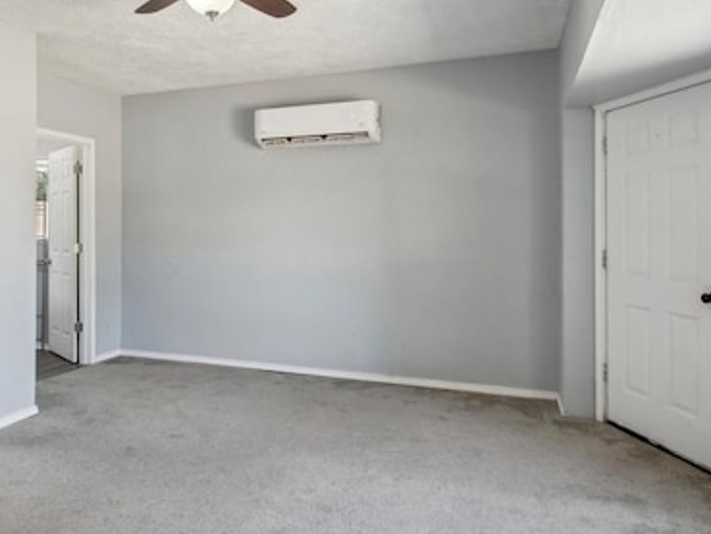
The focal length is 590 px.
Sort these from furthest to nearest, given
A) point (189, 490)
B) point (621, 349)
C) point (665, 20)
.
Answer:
1. point (621, 349)
2. point (189, 490)
3. point (665, 20)

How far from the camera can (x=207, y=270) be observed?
5.13 meters

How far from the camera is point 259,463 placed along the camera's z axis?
10.2 feet

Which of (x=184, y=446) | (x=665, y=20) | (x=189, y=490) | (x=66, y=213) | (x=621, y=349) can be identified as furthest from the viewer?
(x=66, y=213)

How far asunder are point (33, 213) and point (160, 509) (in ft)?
6.60

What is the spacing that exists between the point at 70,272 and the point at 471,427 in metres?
3.52

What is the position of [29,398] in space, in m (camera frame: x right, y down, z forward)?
(-2.06, 0.83, 3.60)

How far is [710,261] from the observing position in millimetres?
3225

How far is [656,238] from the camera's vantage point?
11.7ft

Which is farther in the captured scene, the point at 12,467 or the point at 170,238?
the point at 170,238

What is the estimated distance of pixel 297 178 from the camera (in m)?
4.84

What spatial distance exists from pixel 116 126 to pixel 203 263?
1.53m

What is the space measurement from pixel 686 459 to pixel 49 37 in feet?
14.3

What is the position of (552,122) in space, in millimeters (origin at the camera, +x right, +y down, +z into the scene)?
(1344, -1020, 4278)

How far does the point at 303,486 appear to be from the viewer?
2.88 meters

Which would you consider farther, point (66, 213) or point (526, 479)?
point (66, 213)

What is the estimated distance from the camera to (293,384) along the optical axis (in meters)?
4.61

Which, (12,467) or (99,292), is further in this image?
(99,292)

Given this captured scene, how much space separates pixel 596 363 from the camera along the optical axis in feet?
13.3

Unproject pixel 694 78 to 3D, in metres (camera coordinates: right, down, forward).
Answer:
(1.68, -0.96, 3.16)

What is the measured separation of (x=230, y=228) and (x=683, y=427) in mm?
3398

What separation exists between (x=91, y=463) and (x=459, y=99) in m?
3.40

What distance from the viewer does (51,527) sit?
236cm
